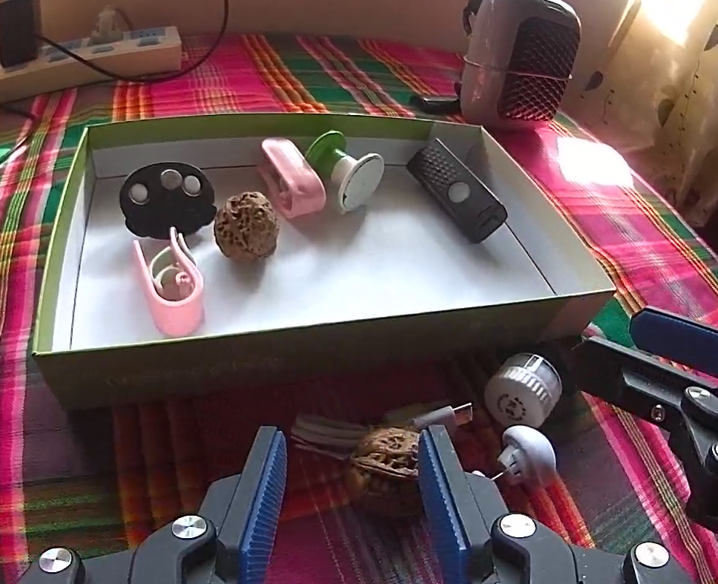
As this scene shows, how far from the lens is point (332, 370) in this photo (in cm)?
16.6

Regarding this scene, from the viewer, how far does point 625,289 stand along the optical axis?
0.854ft

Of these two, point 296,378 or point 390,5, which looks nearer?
point 296,378

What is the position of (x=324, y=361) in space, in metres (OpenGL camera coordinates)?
(-0.012, -0.025, -0.160)

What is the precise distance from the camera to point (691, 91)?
22.63 inches

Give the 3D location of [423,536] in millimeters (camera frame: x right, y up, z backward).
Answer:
(22, -81, -136)

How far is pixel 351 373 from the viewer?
0.566 feet

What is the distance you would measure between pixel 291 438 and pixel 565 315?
0.133m

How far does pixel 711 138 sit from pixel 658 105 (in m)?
0.118

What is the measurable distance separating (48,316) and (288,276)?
0.344ft

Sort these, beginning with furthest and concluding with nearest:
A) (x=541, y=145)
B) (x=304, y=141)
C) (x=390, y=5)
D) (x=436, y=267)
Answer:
(x=390, y=5) → (x=541, y=145) → (x=304, y=141) → (x=436, y=267)

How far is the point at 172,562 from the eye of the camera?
0.063 m

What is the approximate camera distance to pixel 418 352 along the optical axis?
0.175 metres

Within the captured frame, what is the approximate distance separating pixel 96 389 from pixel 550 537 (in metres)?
0.137

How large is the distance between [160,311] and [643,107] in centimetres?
79.2

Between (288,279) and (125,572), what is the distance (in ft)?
0.490

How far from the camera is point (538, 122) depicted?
0.384 meters

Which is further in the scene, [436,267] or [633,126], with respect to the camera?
[633,126]

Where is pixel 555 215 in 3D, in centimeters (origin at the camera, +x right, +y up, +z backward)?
(10.7, 4.3, -23.0)

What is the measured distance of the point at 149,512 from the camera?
12.2 cm

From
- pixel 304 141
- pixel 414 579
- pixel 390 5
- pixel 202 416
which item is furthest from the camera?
pixel 390 5

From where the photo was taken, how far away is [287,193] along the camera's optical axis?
0.223m

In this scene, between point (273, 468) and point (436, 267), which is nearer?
point (273, 468)
